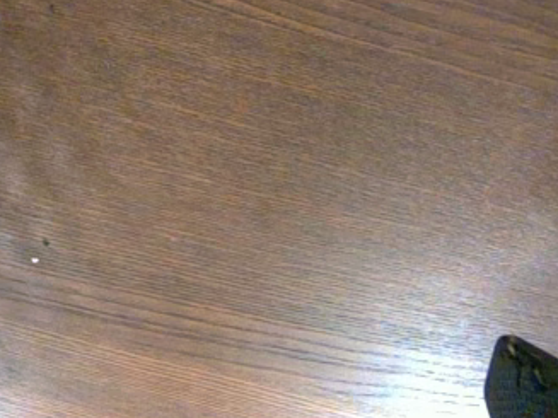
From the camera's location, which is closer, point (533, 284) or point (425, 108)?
point (425, 108)

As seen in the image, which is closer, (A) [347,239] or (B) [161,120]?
(B) [161,120]

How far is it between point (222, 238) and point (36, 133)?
10.0 centimetres

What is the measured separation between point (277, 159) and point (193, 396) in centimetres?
13.9

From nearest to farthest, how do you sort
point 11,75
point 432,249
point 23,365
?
point 11,75 < point 432,249 < point 23,365

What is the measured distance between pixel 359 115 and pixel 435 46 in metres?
0.042

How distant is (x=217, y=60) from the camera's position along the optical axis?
0.234m

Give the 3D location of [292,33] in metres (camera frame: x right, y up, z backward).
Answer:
(0.005, 0.074, -0.231)

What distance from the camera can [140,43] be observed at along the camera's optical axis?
0.757 ft

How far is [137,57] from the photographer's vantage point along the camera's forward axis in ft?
0.764

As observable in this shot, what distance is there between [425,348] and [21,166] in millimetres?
216

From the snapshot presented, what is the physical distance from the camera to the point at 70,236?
0.263 m

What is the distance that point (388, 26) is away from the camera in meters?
0.231

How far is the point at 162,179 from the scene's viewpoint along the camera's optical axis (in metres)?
0.254

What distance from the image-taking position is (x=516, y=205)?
10.26 inches

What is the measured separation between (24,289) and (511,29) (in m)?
0.255

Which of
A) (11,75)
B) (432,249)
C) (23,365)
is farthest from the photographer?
(23,365)

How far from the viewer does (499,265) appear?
27.1 centimetres

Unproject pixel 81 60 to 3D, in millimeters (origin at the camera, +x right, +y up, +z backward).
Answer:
(-87, 65, -233)

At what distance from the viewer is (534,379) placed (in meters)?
0.088

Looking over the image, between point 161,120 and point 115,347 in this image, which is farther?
point 115,347

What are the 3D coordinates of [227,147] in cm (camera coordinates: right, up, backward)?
(-2.4, 2.8, -24.9)

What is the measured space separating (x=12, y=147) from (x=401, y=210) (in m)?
0.183
